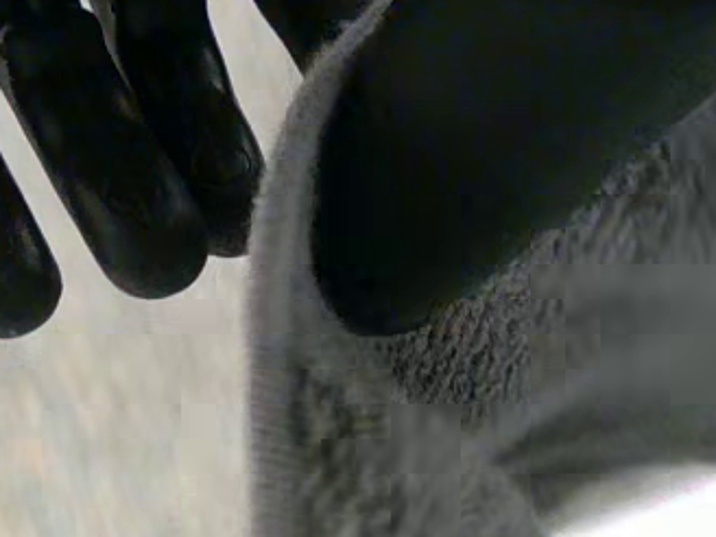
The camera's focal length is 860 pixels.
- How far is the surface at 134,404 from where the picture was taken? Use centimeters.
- The depth is 61 cm.
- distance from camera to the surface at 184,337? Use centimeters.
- The surface at 184,337 sits about 63 cm away.
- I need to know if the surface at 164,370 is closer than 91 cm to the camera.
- Yes
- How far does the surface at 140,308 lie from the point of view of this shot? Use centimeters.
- 62 cm.
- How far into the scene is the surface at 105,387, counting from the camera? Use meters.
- Approximately 0.61 m.
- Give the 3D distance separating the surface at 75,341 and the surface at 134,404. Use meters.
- It's about 0.06 m.
